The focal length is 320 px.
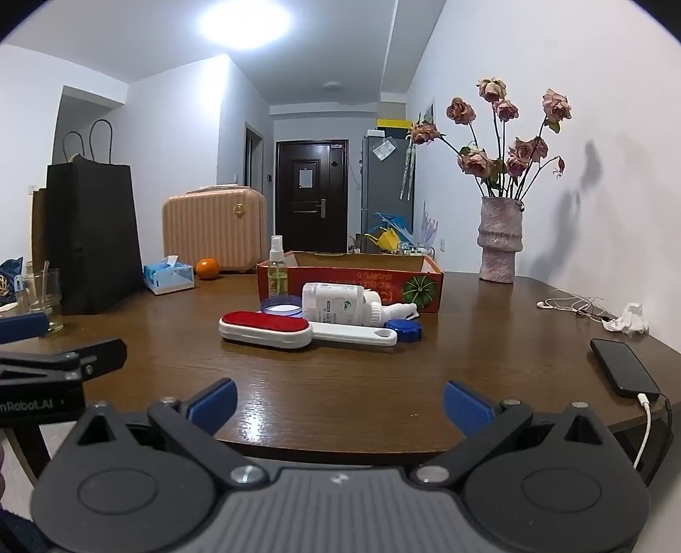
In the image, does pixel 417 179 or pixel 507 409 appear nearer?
pixel 507 409

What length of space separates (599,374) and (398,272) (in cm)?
34.8

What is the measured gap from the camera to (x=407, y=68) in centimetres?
256.1

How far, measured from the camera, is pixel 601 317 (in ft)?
1.64

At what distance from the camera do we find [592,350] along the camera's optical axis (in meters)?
0.36

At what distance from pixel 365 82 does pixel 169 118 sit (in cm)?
244.0

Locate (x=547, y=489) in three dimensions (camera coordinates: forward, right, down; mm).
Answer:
(43, 39, 35)

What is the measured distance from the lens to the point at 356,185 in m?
4.74

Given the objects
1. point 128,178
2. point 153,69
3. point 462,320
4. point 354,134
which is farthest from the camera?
point 354,134

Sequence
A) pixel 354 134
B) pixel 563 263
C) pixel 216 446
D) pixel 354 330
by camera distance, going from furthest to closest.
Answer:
pixel 354 134
pixel 563 263
pixel 354 330
pixel 216 446

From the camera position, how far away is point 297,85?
3.44 m

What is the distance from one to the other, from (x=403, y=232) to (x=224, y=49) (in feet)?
8.67

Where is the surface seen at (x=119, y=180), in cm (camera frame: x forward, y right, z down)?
(56.8, -52.6, -29.8)

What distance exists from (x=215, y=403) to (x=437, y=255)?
2298 millimetres

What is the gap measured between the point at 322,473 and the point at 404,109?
13.739ft

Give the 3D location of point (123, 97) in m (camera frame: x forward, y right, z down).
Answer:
(2.372, -2.521, -2.409)

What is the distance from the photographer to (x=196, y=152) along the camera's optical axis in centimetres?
261.8

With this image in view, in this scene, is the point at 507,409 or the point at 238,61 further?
the point at 238,61

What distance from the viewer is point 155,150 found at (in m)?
2.59

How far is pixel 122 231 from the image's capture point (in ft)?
1.95

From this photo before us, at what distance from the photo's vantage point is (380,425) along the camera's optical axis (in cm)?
24.1

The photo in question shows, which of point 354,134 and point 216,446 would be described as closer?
point 216,446

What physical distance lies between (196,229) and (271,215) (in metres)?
4.26
